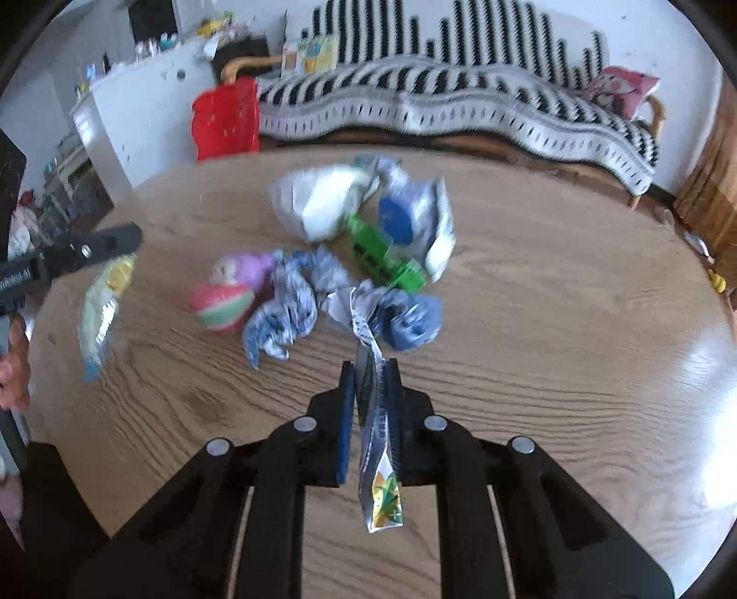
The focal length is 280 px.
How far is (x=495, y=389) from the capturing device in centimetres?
15.7

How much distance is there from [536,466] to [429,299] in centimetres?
11.6

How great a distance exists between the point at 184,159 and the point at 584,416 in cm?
171.9

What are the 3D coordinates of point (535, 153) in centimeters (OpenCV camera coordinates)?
(50.1, -45.2, 65.7)

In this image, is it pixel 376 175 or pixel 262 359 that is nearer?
pixel 262 359

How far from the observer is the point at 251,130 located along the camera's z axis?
773 mm

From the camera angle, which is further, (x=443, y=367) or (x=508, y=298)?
(x=508, y=298)

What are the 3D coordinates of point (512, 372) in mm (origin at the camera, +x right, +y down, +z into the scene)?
(92, 45, 162)

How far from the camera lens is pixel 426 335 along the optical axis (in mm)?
159

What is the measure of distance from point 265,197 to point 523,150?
2.493ft

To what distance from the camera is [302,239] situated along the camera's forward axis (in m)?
0.255

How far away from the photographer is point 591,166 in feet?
2.030

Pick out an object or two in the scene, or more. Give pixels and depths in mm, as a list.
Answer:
- long silver sachet (376, 438): 95 mm

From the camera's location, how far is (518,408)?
0.483 feet

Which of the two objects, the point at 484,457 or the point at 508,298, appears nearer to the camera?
the point at 484,457

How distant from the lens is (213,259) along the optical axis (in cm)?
25.4

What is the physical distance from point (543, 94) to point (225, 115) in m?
1.086

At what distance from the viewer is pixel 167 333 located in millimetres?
204
